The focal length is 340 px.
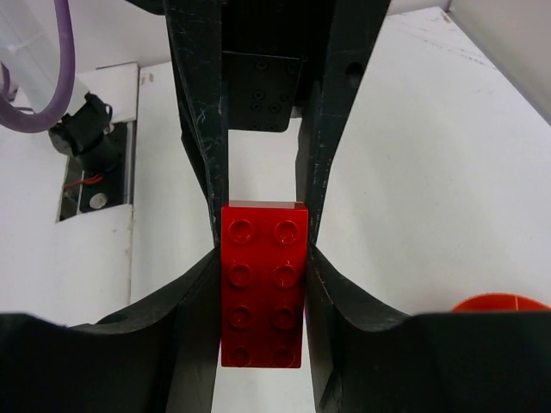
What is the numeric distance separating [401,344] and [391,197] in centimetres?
49.7

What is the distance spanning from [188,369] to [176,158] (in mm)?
553

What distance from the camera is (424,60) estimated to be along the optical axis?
66.8 cm

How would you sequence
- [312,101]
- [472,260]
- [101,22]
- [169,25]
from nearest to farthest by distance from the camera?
[169,25]
[312,101]
[472,260]
[101,22]

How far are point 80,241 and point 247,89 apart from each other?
18.41 inches

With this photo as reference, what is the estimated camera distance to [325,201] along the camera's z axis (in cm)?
51.8

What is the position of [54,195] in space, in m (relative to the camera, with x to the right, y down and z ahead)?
(-0.384, -0.023, 0.581)

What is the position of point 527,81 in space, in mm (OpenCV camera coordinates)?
(458, -234, 616)

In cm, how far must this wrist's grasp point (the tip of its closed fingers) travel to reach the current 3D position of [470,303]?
27.6

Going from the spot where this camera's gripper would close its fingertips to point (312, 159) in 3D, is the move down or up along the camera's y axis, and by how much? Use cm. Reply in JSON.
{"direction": "up", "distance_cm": 4.0}

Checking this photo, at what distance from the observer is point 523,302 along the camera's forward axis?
32.4 centimetres

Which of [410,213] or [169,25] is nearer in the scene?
[169,25]

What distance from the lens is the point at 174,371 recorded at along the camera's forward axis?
7.1 centimetres

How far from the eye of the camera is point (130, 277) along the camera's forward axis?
1.589 ft

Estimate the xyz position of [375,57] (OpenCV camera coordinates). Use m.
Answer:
(0.200, -0.309, 0.688)

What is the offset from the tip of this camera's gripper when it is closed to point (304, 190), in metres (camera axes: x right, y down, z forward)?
(0.018, -0.028, 0.006)

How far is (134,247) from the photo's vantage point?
0.511 m

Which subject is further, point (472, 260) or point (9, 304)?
point (9, 304)

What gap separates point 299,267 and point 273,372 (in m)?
0.324

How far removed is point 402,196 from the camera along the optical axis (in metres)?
0.508

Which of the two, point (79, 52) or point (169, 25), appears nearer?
point (169, 25)

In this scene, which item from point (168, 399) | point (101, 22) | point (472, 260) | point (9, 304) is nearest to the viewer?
point (168, 399)

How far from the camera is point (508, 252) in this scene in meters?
0.446

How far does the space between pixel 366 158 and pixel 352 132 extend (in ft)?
0.205

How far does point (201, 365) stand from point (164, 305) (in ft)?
0.080

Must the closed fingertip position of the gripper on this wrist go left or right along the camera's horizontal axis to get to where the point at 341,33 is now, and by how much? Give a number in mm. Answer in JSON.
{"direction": "right", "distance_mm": 30}

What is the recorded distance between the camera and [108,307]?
46.3 cm
